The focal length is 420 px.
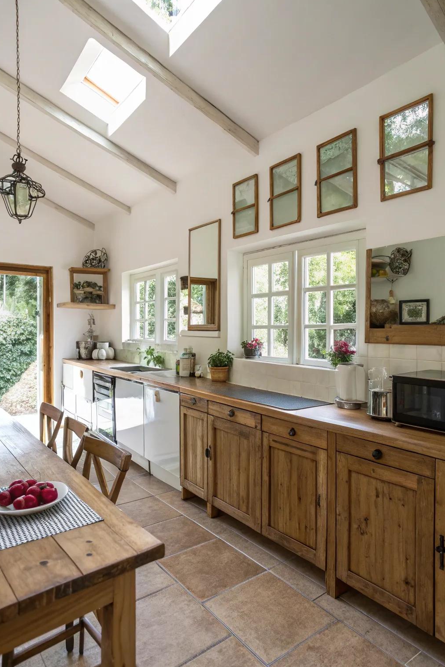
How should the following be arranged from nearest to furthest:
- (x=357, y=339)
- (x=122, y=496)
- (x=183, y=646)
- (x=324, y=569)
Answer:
1. (x=183, y=646)
2. (x=324, y=569)
3. (x=357, y=339)
4. (x=122, y=496)

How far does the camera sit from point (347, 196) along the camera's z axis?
8.21 feet

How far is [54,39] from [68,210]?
2.79m

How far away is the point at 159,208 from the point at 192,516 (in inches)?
119

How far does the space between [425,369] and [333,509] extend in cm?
83

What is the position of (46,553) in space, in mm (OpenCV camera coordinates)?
(-456, 571, 1086)

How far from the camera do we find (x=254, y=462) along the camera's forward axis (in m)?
2.48

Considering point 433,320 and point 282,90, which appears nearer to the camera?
point 433,320

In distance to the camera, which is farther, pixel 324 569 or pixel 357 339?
pixel 357 339

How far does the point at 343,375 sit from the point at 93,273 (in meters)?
4.13

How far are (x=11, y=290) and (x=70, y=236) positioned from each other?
1.04m

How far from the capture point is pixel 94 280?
5.69m

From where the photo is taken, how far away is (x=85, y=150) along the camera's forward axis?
4048mm

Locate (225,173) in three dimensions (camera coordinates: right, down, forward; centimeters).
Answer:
(2, -133, 348)

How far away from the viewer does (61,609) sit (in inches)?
38.8

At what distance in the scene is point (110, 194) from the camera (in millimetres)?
4817

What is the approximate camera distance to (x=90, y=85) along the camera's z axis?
351cm

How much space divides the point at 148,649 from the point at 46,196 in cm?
485

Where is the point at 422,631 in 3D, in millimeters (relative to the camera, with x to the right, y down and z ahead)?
(874, 1300, 1824)

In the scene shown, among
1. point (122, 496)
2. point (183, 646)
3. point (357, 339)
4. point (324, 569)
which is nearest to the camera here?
point (183, 646)

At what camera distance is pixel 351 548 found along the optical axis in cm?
194

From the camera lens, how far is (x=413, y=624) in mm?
1771

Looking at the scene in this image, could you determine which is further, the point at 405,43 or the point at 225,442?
the point at 225,442
